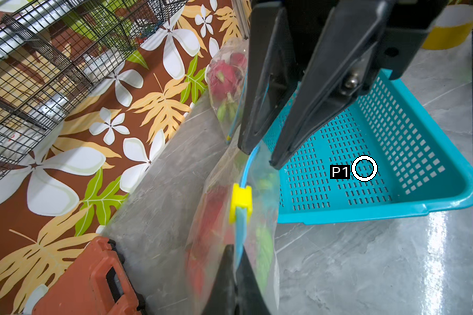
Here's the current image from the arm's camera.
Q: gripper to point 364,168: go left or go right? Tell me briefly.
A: I'd say right.
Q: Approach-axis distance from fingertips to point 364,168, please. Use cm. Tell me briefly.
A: Point 364,168: 24.3 cm.
